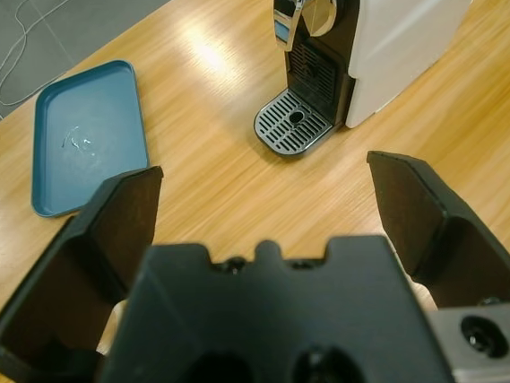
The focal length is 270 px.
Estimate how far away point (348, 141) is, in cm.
34.0
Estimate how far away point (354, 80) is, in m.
0.261
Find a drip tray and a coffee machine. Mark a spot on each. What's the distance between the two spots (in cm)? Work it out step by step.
Drip tray: at (289, 126), depth ≈ 33.0 cm
Coffee machine: at (365, 20), depth ≈ 18.9 cm
Offset in the image plane ≈ 6.2 cm
Depth offset = 33.0 - 18.9 = 14.1 cm
Straight-line distance = √(offset in the image plane² + depth offset²) = √(6.2² + 14.1²) = 15.4 cm
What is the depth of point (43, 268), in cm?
6.2
